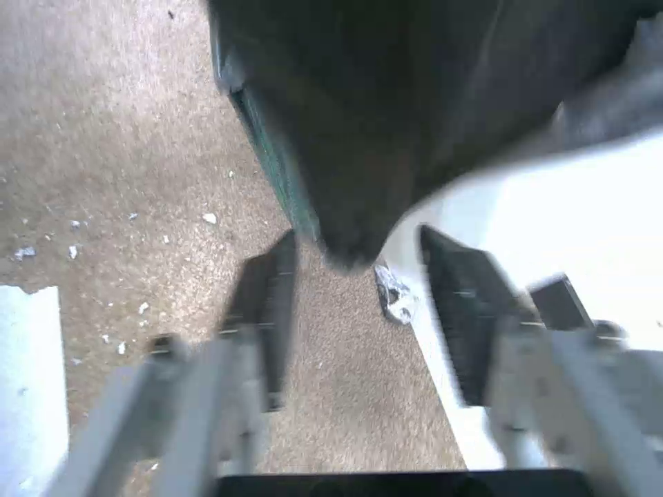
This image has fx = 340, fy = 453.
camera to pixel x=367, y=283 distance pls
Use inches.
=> Roughly 15.9 in from the viewpoint.
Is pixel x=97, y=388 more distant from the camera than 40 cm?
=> no
